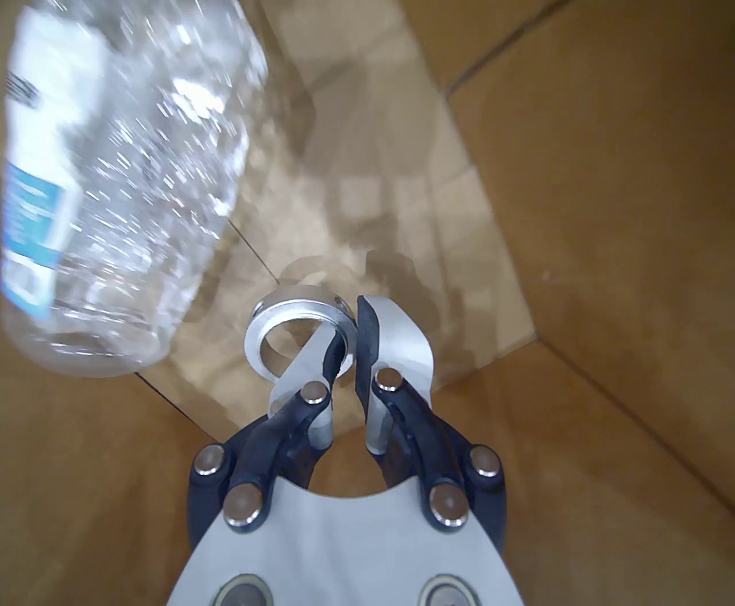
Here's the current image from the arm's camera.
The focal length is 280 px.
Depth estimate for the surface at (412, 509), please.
about 6.2 centimeters
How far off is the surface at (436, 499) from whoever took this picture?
about 6.1 centimeters
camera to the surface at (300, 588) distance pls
about 5.1 centimeters
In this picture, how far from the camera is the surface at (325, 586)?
about 5.1 centimeters
